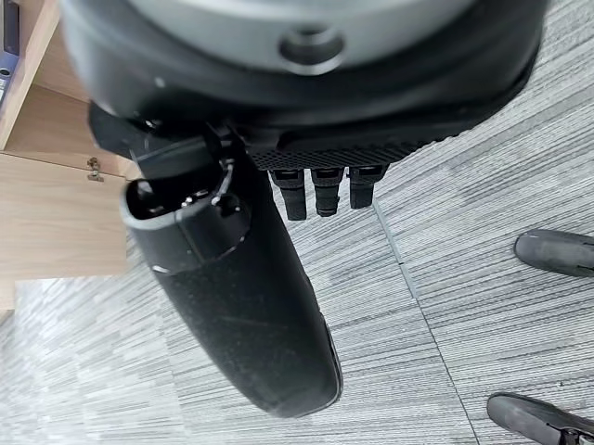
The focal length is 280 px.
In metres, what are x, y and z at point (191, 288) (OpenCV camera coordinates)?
(-0.023, 0.013, 0.062)

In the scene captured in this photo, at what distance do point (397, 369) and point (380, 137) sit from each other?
0.668 metres

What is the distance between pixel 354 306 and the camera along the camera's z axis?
676mm

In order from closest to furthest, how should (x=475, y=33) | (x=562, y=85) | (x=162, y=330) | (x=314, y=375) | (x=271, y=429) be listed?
(x=475, y=33), (x=314, y=375), (x=562, y=85), (x=271, y=429), (x=162, y=330)

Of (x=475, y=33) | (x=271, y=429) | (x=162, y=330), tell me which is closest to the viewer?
(x=475, y=33)

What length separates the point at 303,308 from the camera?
0.076 meters

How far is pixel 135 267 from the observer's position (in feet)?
4.176

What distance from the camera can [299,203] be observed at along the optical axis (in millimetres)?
168

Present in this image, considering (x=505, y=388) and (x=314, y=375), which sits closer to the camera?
(x=314, y=375)

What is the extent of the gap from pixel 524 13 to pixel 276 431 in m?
0.973

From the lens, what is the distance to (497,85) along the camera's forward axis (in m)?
0.054

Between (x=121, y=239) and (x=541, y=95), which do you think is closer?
(x=541, y=95)

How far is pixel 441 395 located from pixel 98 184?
1.319m

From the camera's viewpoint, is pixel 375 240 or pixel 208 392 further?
pixel 208 392

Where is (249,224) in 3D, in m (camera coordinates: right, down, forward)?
(-0.010, -0.001, 0.061)

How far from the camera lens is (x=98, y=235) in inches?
43.68

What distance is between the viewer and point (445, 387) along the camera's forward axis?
1.835 feet

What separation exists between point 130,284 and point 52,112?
2.471ft

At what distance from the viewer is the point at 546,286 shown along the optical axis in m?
0.475

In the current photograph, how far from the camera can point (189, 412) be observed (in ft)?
3.346

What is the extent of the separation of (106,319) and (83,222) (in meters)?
0.661

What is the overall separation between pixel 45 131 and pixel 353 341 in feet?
4.111

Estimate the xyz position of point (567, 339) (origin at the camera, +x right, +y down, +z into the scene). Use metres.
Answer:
(0.445, 0.178, 0.459)
